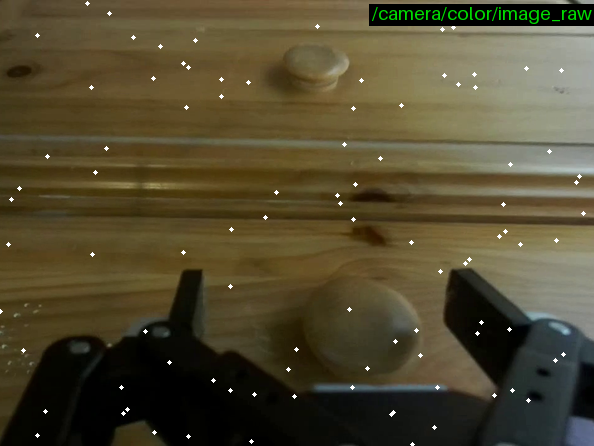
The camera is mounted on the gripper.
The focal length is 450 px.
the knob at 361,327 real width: 4.6 centimetres
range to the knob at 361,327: 18.2 centimetres
